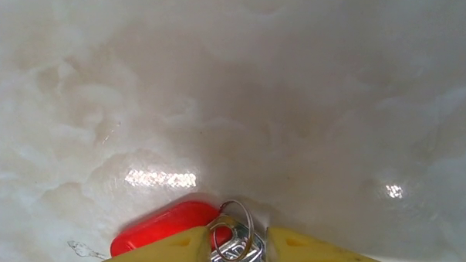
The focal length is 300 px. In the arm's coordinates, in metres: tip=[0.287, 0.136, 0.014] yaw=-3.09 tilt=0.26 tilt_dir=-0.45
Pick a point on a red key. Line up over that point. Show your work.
Red key: pixel (163, 227)
Where the gripper would land: (242, 231)
Offset right in the picture: about -0.026 m
Offset up in the picture: about -0.002 m
Picture right, in the arm's axes = (cos(yaw), sin(yaw)) = (cos(-3.09), sin(-3.09)) = (-0.999, -0.052)
Picture up, in the arm's axes = (-sin(yaw), cos(yaw)) = (0.052, -0.999)
Move = offset right * picture right + offset up * picture up = -0.026 * (-0.999, -0.052) + (-0.002) * (0.052, -0.999) = (0.026, 0.003) m
New position = tip + move = (0.287, 0.136) + (0.026, 0.003) = (0.313, 0.139) m
Length of the move = sqrt(0.026^2 + 0.003^2) = 0.026 m
Lined up before the move (within 0.02 m)? 0.026 >= 0.02, so no
